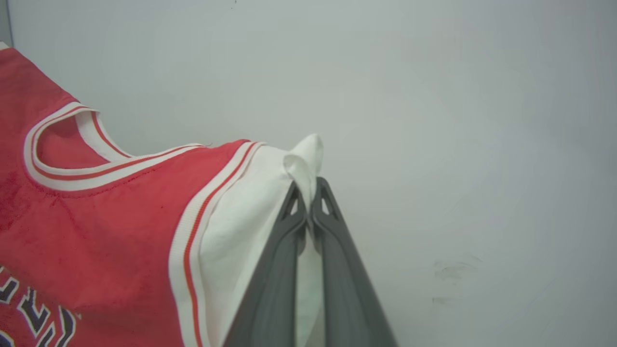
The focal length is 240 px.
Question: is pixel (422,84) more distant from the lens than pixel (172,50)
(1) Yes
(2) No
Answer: 2

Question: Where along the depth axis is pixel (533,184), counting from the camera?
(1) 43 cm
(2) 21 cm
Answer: 1

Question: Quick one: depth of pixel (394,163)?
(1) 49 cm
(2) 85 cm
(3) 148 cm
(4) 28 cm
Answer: 1

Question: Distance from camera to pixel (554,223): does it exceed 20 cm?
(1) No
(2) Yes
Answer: 2

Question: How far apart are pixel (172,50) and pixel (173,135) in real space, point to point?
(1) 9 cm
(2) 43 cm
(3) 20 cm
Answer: 3

